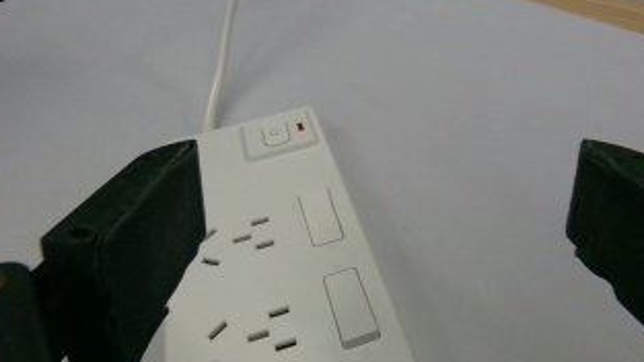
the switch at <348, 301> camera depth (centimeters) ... 16.9
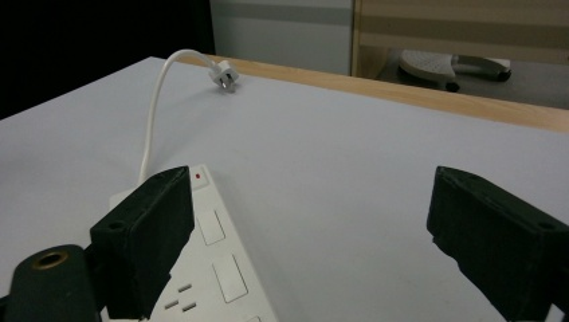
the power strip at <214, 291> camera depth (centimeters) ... 17.0
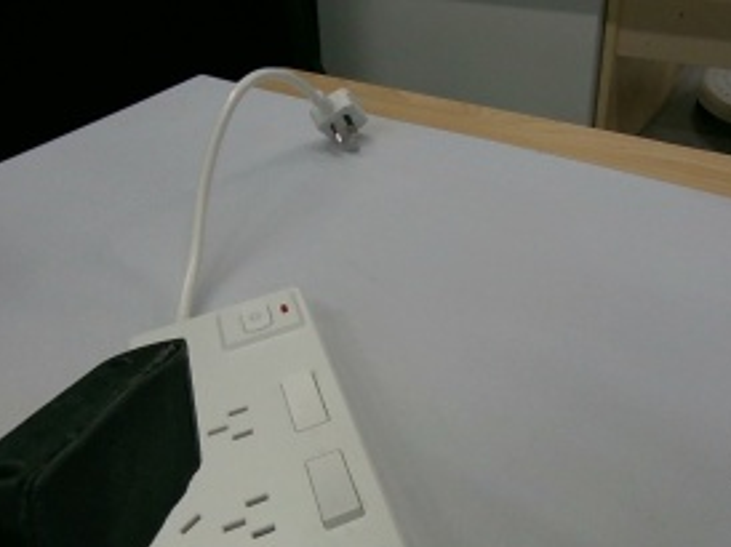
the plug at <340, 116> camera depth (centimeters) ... 43.2
